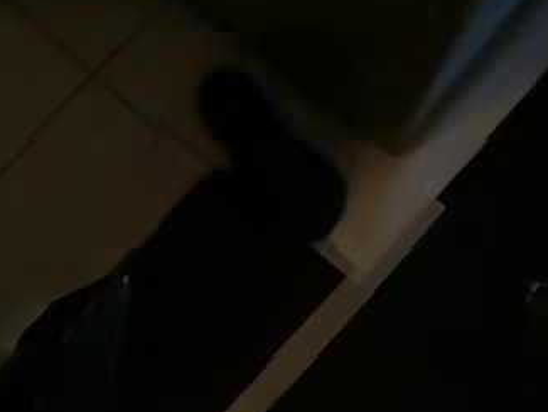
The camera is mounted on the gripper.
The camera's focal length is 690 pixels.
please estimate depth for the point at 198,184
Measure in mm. 761 mm.
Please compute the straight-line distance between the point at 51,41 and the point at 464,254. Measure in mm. 536 mm.
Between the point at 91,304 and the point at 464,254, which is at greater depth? The point at 464,254.
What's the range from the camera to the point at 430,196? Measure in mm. 745 mm.
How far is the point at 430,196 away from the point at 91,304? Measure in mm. 678 mm.
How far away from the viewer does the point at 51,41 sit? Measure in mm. 816 mm.
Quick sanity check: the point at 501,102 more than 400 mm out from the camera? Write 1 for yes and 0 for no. 1
